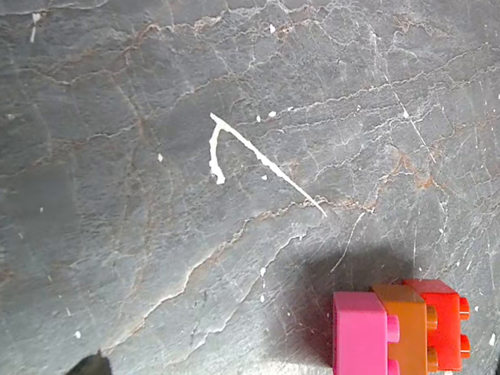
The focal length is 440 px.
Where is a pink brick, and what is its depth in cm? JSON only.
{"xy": [365, 327], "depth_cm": 16.6}
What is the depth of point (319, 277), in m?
0.19
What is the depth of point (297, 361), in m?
0.18
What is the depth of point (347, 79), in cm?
21.3
